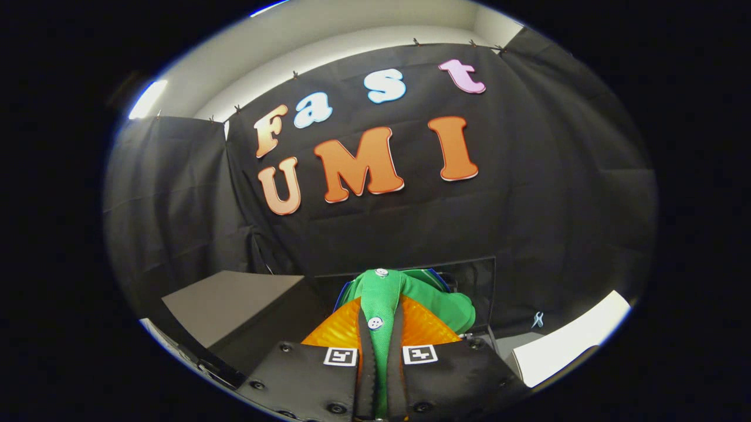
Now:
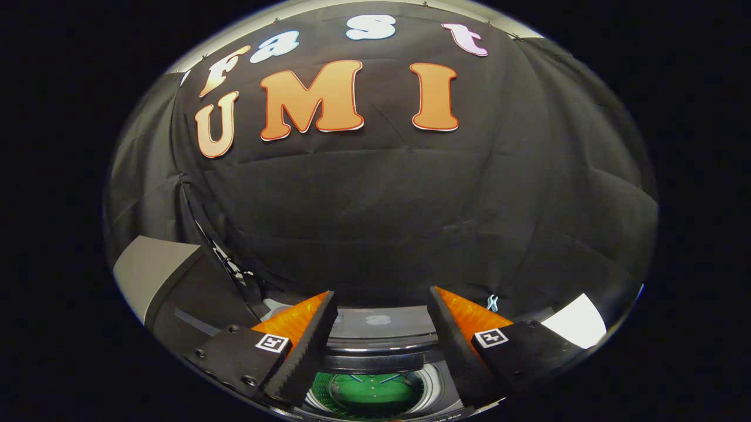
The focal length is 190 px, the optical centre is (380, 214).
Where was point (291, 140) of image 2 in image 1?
[350, 202]
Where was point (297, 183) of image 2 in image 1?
[359, 235]
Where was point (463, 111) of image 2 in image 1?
[479, 154]
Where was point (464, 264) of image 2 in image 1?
[506, 287]
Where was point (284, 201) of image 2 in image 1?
[349, 250]
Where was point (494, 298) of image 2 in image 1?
[539, 314]
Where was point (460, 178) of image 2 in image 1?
[488, 215]
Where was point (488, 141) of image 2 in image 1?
[505, 178]
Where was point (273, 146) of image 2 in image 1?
[336, 206]
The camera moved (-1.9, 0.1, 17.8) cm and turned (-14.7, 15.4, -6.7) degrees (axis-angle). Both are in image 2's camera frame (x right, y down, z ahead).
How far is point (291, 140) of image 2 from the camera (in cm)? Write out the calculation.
In image 1: (350, 202)
Lens distortion: too large to triangulate
Estimated depth ≈ 57.5 cm
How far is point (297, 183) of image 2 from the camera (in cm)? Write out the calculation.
In image 1: (359, 235)
Lens distortion: too large to triangulate
Estimated depth ≈ 65.6 cm
